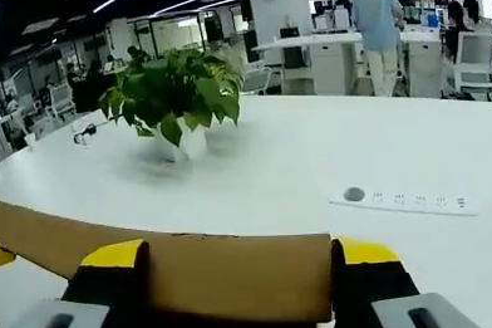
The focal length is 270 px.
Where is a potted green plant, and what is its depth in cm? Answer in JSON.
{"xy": [168, 97], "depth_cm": 59.1}
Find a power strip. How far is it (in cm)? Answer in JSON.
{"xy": [447, 204], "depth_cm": 34.0}
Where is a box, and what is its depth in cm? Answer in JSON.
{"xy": [239, 302], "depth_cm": 8.6}
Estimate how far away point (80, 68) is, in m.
5.316
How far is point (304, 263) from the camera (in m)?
0.095
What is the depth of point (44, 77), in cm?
482.4
